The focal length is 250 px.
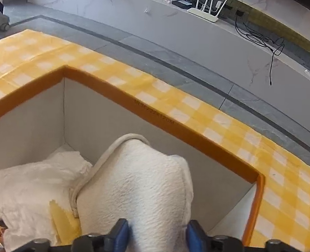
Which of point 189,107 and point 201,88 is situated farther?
point 201,88

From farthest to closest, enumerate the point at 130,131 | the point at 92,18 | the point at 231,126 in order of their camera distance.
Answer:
1. the point at 92,18
2. the point at 231,126
3. the point at 130,131

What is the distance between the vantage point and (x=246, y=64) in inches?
56.74

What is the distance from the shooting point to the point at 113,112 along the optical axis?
230 mm

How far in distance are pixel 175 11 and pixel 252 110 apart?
788 mm

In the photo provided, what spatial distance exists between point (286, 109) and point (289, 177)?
1.242 meters

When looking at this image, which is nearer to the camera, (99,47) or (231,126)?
(231,126)

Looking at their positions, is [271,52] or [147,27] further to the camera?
[147,27]

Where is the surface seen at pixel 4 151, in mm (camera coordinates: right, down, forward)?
(-144, 19, 206)

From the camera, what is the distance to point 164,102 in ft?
1.398

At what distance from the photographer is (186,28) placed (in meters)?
1.509

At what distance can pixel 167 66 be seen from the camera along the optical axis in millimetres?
1451

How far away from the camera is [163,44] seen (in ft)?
5.359

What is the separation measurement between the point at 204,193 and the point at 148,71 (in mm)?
1186

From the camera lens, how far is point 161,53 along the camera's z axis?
1571 mm

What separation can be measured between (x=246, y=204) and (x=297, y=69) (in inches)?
56.93

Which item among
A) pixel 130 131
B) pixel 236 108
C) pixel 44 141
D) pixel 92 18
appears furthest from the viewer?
pixel 92 18

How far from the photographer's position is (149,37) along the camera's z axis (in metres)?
1.653

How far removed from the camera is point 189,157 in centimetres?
21.0

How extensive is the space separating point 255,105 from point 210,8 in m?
0.722

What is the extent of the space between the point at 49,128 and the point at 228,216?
0.207m

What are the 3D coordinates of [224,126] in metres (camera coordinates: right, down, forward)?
(0.122, -0.002, 0.423)

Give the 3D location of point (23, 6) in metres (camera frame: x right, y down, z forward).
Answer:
(-1.168, -1.129, 1.825)
